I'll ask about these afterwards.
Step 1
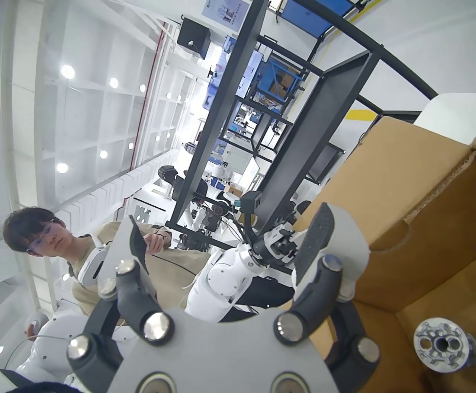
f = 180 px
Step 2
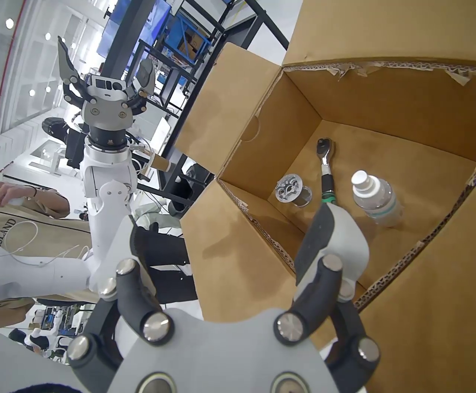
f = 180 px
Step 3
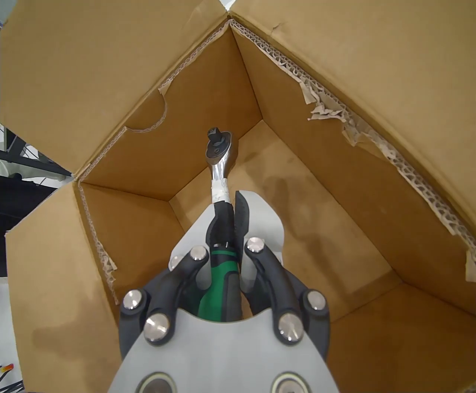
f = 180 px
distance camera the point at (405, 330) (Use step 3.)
14.4 centimeters
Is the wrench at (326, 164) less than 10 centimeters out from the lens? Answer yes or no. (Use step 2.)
no
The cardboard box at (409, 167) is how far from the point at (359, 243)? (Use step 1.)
18.0 centimeters
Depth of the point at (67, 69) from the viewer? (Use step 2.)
21.9 centimeters
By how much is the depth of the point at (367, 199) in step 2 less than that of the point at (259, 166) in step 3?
9.2 centimeters
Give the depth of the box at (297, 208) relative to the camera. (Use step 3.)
25.3 centimeters
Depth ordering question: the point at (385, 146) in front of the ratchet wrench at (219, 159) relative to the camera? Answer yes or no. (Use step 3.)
yes
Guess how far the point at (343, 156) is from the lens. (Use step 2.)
33.4 centimeters
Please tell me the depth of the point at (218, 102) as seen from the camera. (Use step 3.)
21.3 centimeters
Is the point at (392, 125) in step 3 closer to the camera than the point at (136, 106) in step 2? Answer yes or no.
yes
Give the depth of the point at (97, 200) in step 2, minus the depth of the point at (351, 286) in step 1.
26.3 centimeters
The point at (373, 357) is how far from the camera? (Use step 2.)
5.9 centimeters
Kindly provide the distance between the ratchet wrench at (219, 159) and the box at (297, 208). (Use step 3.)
16.0 centimeters
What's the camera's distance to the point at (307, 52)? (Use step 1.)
286.7 centimeters
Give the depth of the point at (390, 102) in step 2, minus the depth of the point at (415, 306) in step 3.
4.6 centimeters
